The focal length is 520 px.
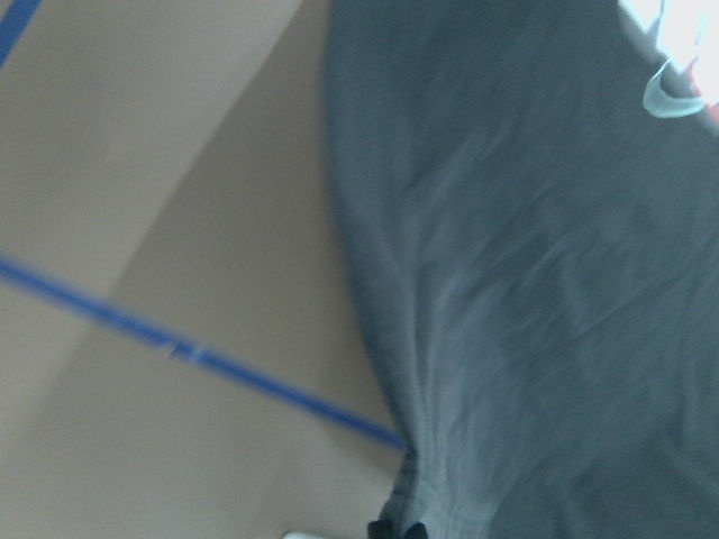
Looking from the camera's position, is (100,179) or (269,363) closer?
(100,179)

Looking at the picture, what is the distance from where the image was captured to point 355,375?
13.82 inches

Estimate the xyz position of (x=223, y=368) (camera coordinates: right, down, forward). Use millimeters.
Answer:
(-85, 60, 323)

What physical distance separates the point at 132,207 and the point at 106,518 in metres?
0.18

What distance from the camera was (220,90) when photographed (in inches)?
12.06

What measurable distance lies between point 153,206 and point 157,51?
86 millimetres

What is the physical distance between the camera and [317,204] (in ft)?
1.08

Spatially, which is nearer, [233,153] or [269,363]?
[233,153]

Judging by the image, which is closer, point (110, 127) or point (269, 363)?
point (110, 127)

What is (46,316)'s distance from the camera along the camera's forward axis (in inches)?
11.20

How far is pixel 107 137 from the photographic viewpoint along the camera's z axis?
0.29 m

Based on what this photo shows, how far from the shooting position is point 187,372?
1.032 feet

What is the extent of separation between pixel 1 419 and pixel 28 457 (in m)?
0.03

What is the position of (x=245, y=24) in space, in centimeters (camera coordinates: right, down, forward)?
(-6.7, -14.6, 30.7)

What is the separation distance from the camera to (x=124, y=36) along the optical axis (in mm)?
284

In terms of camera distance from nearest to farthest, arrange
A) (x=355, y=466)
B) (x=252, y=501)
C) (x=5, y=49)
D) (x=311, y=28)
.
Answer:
(x=5, y=49) → (x=311, y=28) → (x=252, y=501) → (x=355, y=466)

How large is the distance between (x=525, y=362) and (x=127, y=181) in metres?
0.28

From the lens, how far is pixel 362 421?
1.172ft

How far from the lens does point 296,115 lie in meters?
0.32

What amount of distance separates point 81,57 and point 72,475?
0.759ft

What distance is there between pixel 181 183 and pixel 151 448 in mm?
159

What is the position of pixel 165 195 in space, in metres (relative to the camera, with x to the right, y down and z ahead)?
(-0.112, -0.044, 0.302)

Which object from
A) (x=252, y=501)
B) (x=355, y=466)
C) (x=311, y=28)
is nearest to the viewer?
(x=311, y=28)
